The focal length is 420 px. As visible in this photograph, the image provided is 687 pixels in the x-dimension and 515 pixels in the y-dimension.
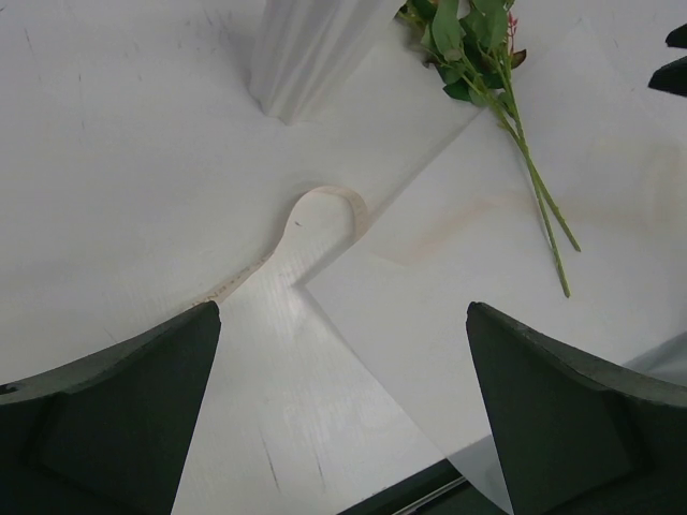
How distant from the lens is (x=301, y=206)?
0.40 m

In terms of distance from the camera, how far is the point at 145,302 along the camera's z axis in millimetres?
343

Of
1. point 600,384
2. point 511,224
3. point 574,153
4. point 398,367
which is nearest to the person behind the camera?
point 600,384

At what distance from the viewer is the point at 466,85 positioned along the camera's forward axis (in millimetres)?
474

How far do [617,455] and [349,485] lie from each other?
0.38 m

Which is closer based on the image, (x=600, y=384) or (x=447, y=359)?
(x=600, y=384)

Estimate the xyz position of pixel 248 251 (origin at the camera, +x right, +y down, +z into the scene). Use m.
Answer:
(-0.087, -0.011, 0.376)

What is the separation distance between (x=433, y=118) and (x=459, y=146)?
4.3 cm

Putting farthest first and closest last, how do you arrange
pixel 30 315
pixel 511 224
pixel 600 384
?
pixel 511 224 → pixel 30 315 → pixel 600 384

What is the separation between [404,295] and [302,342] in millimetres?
115

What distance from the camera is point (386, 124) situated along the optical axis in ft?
1.43

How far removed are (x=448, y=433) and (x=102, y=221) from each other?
0.38 metres

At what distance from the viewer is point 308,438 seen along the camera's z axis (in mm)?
384

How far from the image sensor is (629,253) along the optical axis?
552 mm

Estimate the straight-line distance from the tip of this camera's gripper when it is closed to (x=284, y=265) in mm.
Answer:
244

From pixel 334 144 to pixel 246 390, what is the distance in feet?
0.80

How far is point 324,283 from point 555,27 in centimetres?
45.6

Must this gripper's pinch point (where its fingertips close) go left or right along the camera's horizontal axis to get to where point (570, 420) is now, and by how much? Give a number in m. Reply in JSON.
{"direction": "right", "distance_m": 0.045}

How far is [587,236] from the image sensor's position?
528 mm

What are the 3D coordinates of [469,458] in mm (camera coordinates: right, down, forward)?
(132, 207, 445)

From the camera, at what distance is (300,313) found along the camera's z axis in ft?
1.27

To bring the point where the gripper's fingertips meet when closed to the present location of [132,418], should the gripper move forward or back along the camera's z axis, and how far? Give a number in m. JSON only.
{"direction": "back", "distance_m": 0.059}

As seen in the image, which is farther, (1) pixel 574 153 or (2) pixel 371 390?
(1) pixel 574 153

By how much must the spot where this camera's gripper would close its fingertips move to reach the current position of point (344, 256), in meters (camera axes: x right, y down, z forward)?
(0.000, -0.024, 0.258)

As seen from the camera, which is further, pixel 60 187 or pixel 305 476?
pixel 305 476

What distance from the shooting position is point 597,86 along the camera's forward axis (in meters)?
0.56

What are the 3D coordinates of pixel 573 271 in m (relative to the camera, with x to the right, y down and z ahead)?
(0.281, 0.009, 0.516)
